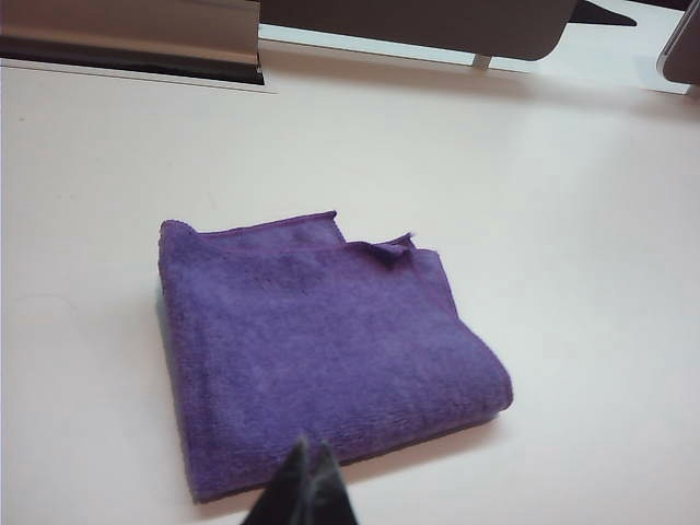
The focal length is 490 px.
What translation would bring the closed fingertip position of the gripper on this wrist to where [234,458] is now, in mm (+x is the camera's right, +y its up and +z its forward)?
(-41, -40, 104)

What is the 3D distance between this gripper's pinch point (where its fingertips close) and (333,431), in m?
0.125

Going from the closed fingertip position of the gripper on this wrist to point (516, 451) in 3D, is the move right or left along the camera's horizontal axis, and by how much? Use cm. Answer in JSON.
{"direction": "right", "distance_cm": 8.8}

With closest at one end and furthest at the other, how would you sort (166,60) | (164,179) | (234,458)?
(234,458), (164,179), (166,60)

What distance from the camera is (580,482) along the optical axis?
0.792 ft

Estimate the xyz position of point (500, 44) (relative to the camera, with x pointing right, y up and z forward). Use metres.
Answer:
(0.191, 0.298, 0.677)

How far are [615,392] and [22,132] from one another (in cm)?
44.7

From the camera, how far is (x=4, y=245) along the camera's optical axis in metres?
0.287

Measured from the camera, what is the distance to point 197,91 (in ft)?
1.576

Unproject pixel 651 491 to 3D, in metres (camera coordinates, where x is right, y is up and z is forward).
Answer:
(0.144, -0.112, 0.245)

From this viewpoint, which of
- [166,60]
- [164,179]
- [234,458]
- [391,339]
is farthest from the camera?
[166,60]

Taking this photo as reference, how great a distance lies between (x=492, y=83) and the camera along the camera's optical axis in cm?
65.7

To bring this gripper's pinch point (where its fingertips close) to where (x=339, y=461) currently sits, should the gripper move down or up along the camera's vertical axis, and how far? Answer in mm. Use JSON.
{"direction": "down", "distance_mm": 49}

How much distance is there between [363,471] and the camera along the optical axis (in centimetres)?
22.5

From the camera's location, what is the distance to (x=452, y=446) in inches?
9.59

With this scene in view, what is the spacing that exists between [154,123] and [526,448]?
1.228 ft

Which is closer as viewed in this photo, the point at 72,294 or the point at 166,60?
the point at 72,294

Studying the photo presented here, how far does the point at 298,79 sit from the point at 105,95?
0.199 metres

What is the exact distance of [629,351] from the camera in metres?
0.319

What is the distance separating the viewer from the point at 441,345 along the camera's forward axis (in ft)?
0.851

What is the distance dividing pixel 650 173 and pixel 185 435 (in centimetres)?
53.0

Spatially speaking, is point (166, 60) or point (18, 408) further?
point (166, 60)

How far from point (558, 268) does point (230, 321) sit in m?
0.251

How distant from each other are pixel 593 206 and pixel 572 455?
0.276m

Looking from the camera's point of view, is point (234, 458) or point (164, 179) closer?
point (234, 458)

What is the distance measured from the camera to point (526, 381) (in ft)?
0.933

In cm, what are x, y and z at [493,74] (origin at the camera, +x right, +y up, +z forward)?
(18.5, 26.0, 68.5)
